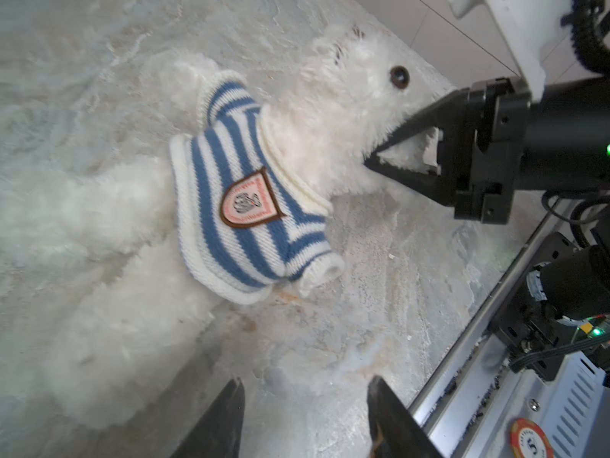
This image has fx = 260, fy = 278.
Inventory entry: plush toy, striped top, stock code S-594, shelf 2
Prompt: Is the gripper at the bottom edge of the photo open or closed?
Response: It is open

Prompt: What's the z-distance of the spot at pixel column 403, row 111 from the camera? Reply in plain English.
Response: That's 18.4 centimetres.

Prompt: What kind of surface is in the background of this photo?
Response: It is a grey, mottled surface that looks like stone or marble.

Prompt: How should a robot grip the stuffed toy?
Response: Gently, around its soft body

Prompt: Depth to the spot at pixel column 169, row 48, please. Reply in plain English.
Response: About 38.0 centimetres.

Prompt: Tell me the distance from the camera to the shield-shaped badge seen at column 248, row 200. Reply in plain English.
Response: Close to 16.0 centimetres.

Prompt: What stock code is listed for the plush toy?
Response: S-594

